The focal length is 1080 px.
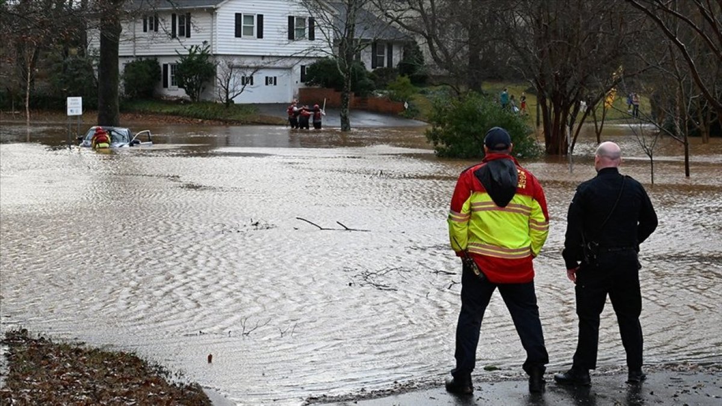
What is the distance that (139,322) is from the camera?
1028cm

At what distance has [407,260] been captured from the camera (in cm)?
1391

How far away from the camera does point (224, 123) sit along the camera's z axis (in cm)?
6053

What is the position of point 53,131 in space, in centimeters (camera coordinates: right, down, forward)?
(-1432, -334, 5050)

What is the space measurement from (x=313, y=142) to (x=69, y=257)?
2992 cm

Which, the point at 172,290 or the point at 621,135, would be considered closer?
the point at 172,290

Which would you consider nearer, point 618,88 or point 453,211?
point 453,211

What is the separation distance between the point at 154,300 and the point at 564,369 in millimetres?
4895

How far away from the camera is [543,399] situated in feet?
23.2

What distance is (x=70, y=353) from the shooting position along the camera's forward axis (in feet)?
28.1

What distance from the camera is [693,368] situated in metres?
7.99

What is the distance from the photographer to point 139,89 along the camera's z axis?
223 ft

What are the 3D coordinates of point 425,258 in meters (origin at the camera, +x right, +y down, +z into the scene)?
(0.83, 0.72, 13.96)

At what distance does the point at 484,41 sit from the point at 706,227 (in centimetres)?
2381

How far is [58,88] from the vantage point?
6662 cm

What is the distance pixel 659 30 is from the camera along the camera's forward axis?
93.5ft

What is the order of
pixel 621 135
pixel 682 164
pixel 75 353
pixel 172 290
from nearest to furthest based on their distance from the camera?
pixel 75 353 < pixel 172 290 < pixel 682 164 < pixel 621 135

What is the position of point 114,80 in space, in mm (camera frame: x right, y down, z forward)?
(-10301, -5107, 45281)

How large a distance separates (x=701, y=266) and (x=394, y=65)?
2555 inches

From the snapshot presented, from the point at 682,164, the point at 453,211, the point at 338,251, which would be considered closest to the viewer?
the point at 453,211

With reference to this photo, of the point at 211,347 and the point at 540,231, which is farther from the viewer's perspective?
the point at 211,347

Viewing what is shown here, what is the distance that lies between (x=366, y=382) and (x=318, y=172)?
65.5 ft

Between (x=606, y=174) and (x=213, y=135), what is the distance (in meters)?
42.2
